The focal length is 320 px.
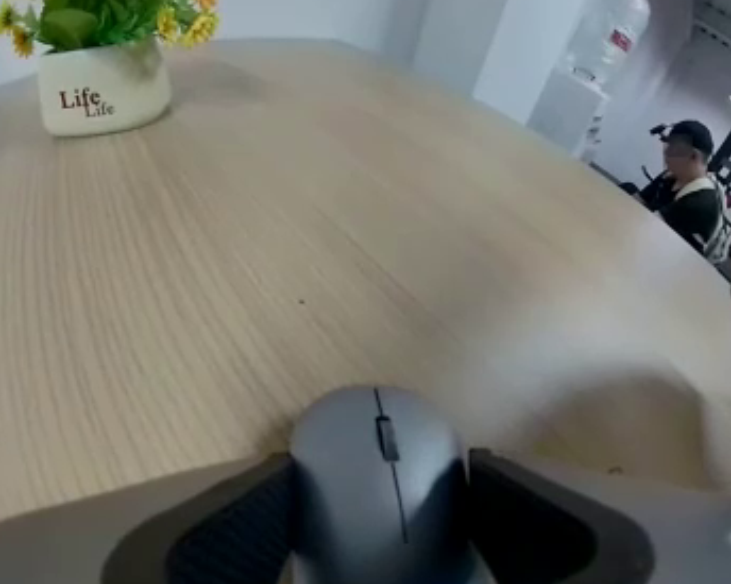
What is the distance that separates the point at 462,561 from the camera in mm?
71

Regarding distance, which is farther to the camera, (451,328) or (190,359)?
(451,328)

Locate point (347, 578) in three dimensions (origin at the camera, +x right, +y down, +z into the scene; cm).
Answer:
(-0.5, 7.4, 6.6)

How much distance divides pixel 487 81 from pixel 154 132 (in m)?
0.952

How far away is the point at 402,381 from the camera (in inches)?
5.37

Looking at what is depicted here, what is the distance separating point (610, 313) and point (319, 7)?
0.850 metres

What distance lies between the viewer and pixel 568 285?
0.696 ft

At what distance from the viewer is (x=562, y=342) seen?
0.567 ft

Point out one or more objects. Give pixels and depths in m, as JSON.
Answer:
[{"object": "flower pot", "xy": [105, 94], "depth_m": 0.203}, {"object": "computer mouse", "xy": [392, 565], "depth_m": 0.067}]

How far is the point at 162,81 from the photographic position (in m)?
0.242

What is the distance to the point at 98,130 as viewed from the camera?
0.220 metres

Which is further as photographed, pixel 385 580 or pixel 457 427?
pixel 457 427

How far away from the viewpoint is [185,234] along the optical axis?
0.168 meters

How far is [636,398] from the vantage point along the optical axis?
156mm

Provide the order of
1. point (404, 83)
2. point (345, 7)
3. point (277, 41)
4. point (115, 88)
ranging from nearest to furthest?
point (115, 88) → point (404, 83) → point (277, 41) → point (345, 7)

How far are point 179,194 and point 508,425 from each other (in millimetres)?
231

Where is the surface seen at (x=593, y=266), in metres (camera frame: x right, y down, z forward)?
(0.193, -0.023, 0.239)

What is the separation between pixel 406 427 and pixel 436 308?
8.8 centimetres
